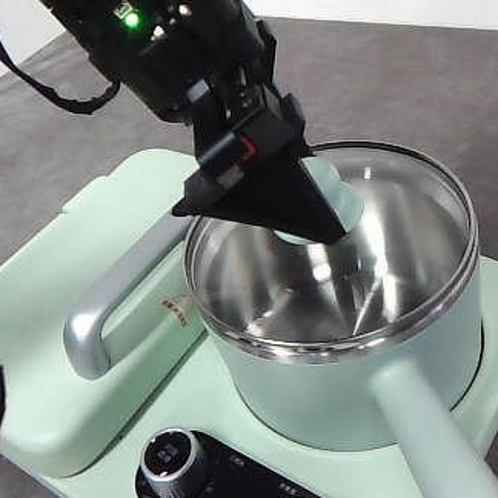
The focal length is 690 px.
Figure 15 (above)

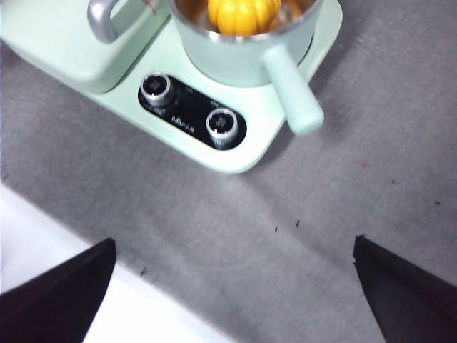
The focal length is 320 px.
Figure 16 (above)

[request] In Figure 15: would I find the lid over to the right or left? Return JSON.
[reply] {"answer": "right"}
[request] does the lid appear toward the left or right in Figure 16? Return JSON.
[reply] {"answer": "left"}
